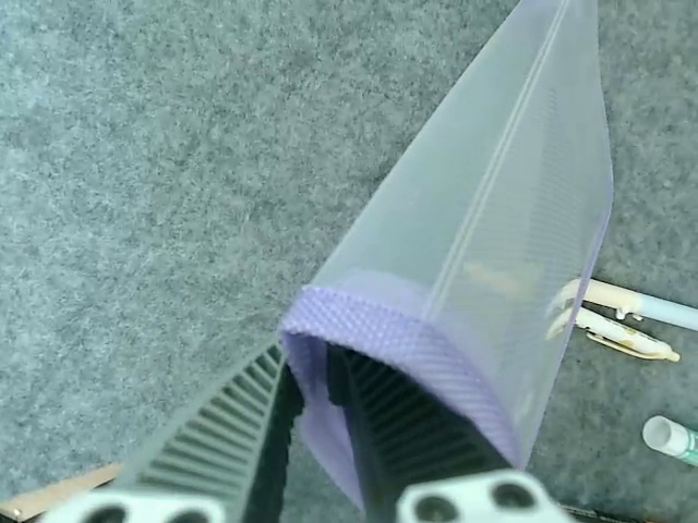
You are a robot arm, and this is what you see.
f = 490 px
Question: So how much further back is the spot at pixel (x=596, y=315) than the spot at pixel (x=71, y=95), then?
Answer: 5.6 centimetres

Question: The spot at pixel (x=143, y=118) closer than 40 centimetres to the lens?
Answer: yes

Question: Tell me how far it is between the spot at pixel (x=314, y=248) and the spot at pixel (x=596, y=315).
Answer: 15.8 centimetres

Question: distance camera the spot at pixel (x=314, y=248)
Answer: 24.4 centimetres

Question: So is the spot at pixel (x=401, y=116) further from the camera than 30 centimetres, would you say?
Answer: no

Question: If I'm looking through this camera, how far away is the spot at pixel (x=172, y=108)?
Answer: 22.0 centimetres

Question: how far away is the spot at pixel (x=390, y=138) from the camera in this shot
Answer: 23.9 centimetres

